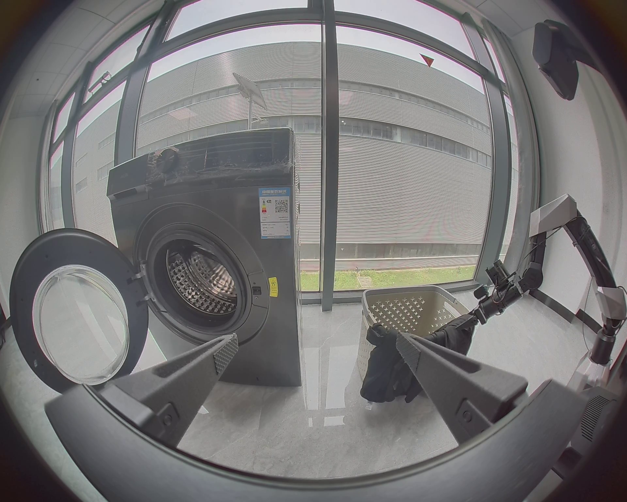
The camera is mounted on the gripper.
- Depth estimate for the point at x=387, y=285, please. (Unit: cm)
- 119.5 centimetres
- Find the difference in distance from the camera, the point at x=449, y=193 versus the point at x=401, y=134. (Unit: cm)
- 13.5 centimetres
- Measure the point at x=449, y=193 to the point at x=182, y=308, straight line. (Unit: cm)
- 164.4 centimetres
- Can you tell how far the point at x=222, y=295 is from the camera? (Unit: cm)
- 57.8 centimetres
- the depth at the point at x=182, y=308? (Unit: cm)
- 46.2 centimetres
